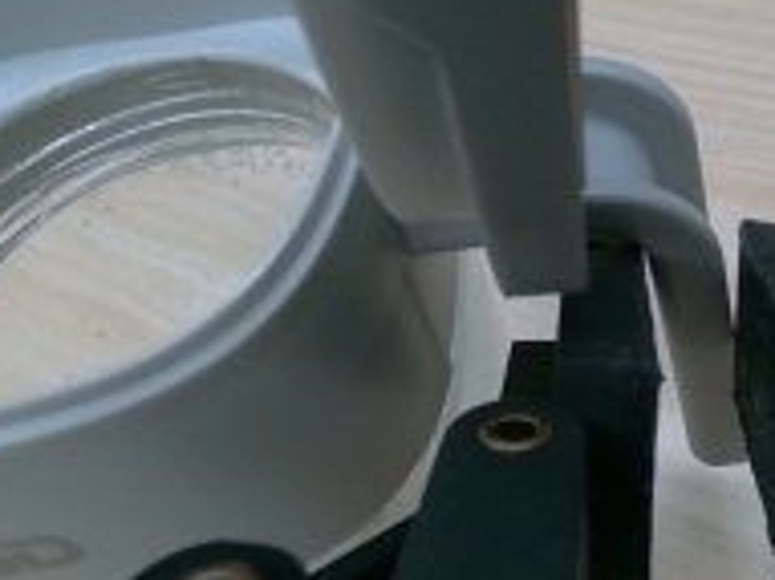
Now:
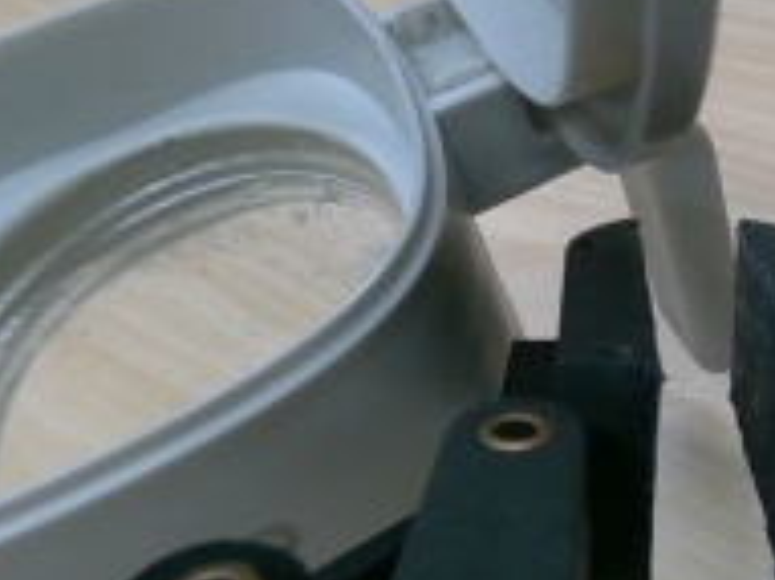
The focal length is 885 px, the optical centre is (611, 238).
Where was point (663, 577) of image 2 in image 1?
hidden
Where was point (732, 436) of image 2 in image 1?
hidden
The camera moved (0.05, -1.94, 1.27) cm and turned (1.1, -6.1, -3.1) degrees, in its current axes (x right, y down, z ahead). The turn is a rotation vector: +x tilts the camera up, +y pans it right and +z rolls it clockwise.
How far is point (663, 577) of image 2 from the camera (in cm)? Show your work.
In image 1: hidden, so can't triangulate
Depth ~ 16.0 cm
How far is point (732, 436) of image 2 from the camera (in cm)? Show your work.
In image 1: hidden, so can't triangulate
Depth ~ 17.6 cm
